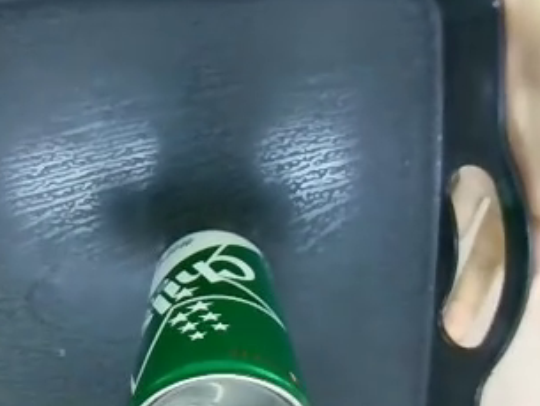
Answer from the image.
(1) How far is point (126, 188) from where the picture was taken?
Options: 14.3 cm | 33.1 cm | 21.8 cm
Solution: 33.1 cm
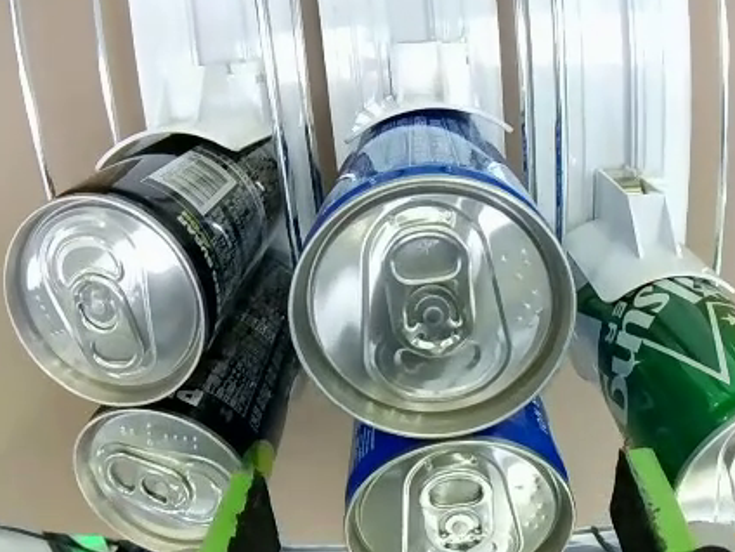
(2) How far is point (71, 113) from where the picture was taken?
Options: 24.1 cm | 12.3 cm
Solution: 24.1 cm
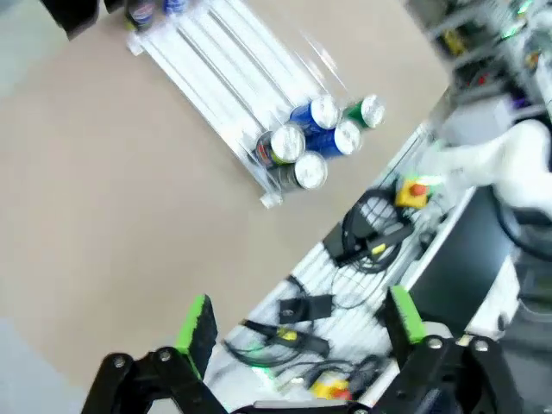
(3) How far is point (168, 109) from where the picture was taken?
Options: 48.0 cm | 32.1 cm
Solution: 48.0 cm
